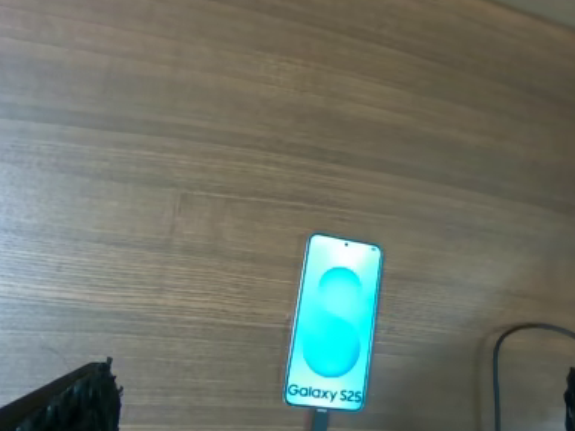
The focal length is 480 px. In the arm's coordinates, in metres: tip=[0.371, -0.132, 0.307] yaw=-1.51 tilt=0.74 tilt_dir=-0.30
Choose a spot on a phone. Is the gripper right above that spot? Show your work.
Phone: pixel (339, 289)
Going straight down, the gripper lands at: (226, 347)
Offset right in the image ≈ 0.094 m
Offset up in the image ≈ 0.051 m
Image right, in the arm's axes = (cos(yaw), sin(yaw)) = (cos(-1.51), sin(-1.51)) = (0.061, -0.998)
Image up, in the arm's axes = (-sin(yaw), cos(yaw)) = (0.998, 0.061)
Move = offset right * image right + offset up * image up = 0.094 * (0.061, -0.998) + 0.051 * (0.998, 0.061) = (0.057, -0.091) m
Goal = tip + move = (0.371, -0.132) + (0.057, -0.091) = (0.428, -0.223) m
Distance to move = sqrt(0.057^2 + (-0.091)^2) = 0.107 m
Lined up (within 0.02 m)? 0.107 >= 0.02, so no
